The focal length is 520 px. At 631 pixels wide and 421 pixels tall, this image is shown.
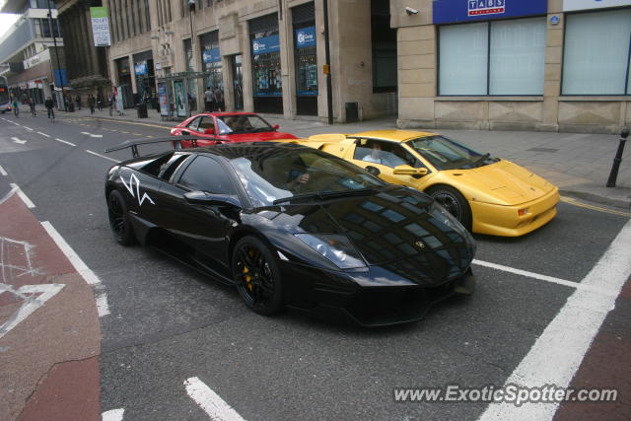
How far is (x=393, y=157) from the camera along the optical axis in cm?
738

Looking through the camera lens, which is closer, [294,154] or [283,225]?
[283,225]

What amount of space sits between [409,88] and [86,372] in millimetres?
17728

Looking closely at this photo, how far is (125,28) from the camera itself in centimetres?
4922

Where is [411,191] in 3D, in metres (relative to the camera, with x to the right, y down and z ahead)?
(0.98, -0.19, 5.24)

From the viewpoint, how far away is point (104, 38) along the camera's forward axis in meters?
44.1

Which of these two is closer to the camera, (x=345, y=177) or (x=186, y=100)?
(x=345, y=177)

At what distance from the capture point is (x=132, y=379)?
3.56 meters

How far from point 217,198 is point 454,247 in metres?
2.17

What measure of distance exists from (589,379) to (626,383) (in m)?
0.21

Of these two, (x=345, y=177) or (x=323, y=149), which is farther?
(x=323, y=149)

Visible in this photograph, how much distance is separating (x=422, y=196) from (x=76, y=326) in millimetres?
3401

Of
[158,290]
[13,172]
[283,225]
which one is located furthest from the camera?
[13,172]

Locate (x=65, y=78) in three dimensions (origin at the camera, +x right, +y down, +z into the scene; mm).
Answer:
(-34590, -18284, 71375)

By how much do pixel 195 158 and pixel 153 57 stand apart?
139ft

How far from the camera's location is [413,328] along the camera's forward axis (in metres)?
4.05

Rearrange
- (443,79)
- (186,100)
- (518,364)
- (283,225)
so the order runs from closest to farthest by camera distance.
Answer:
(518,364)
(283,225)
(443,79)
(186,100)

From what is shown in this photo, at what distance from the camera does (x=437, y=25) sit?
18.6 meters

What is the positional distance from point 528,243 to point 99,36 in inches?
1797

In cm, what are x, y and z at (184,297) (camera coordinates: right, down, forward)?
(-125, 83, 495)

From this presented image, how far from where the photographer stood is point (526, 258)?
5676 millimetres

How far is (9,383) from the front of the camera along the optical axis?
3.59m

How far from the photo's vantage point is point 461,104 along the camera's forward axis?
18.3m
